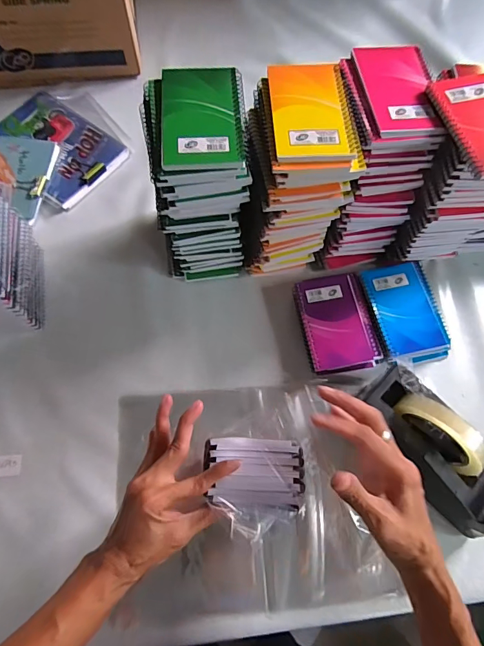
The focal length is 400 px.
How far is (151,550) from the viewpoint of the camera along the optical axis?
0.348 m

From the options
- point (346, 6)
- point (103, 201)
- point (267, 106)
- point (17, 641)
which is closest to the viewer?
point (17, 641)

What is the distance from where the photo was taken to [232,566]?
1.554ft

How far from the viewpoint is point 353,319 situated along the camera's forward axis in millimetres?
556

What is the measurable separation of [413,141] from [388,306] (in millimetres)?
215

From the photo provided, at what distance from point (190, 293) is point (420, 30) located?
2.431 feet

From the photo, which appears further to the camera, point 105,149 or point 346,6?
point 346,6

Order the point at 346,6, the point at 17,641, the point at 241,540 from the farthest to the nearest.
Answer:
the point at 346,6, the point at 241,540, the point at 17,641

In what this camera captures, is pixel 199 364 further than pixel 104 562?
Yes

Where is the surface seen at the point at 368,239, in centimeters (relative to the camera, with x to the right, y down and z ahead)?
(18.5, -12.2, 58.2)

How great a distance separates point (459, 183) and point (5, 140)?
2.314 feet

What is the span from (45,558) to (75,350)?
25.2cm

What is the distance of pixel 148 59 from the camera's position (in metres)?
0.770

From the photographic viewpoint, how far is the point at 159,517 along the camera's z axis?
0.353 metres

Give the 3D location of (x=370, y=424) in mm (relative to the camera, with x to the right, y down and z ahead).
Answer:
(108, 85, 333)

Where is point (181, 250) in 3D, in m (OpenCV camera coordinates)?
(-0.083, -0.098, 0.540)

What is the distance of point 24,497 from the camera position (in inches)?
19.09

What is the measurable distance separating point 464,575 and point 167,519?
366mm

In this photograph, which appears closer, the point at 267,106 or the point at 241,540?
the point at 267,106

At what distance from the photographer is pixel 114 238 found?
621mm

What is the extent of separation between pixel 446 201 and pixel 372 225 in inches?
3.75

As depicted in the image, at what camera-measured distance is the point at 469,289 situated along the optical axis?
2.016 feet

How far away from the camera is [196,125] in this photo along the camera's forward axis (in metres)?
0.407
